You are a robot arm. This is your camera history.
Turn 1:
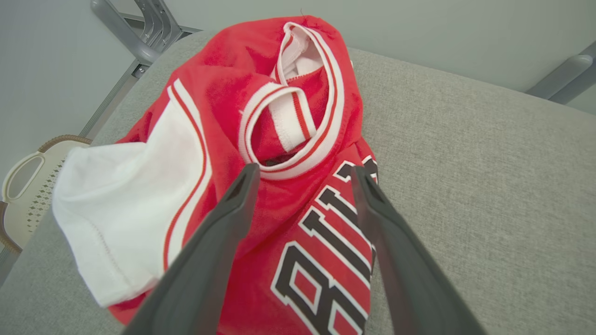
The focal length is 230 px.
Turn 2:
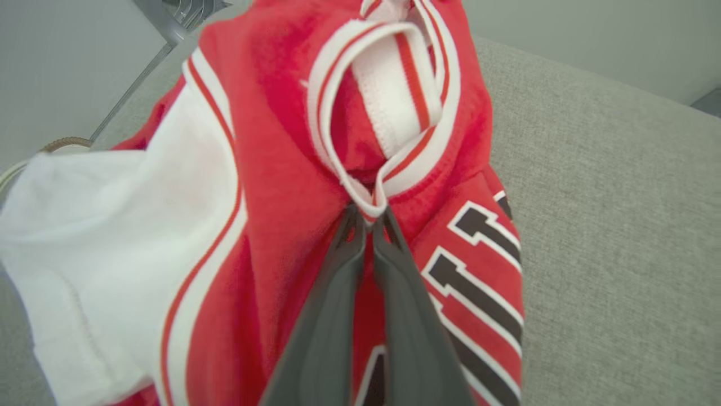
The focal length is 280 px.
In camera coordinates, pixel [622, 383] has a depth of 9.5 cm.
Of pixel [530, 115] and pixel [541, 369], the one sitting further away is pixel [530, 115].
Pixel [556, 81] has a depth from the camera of 14.6 cm.
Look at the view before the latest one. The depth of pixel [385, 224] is 7.1 cm.
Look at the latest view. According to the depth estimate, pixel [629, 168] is 12.5 cm from the camera.
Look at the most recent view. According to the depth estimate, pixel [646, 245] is 11.2 cm from the camera.
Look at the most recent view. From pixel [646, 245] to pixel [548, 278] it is 4.8 cm.
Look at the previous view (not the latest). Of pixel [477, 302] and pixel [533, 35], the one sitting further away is pixel [533, 35].
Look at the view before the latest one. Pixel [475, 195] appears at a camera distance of 14.8 cm.
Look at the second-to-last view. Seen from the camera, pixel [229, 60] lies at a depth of 13.7 cm.
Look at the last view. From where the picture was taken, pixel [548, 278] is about 10.8 cm away.
